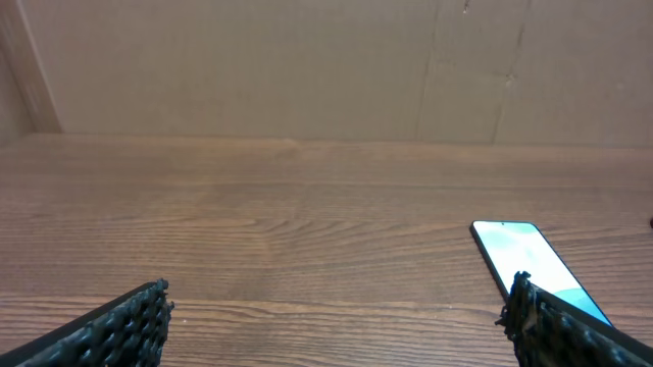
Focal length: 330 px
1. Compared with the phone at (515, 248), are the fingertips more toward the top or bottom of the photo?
bottom
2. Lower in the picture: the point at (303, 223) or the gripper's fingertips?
the gripper's fingertips
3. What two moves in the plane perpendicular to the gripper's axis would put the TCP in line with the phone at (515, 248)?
right 20.4 cm, then down 14.7 cm
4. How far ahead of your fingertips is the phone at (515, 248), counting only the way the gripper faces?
21.9 cm
